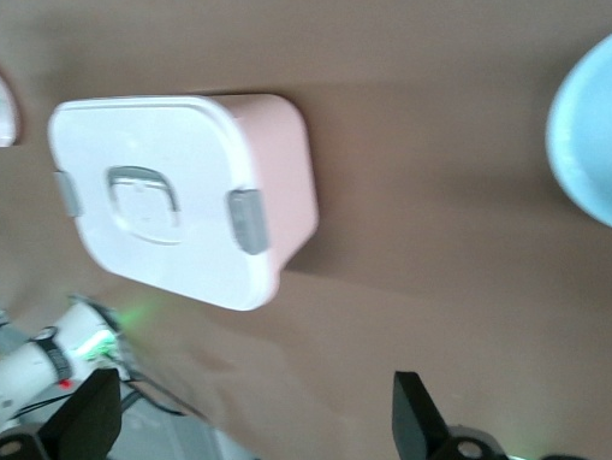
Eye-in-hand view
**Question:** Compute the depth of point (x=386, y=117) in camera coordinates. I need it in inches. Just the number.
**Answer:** 19.3

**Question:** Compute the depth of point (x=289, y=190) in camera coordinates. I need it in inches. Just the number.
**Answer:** 20.1

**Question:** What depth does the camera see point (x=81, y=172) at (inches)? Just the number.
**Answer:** 22.7

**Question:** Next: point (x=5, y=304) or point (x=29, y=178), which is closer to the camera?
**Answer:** point (x=29, y=178)

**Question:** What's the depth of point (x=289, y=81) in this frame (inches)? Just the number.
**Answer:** 21.1

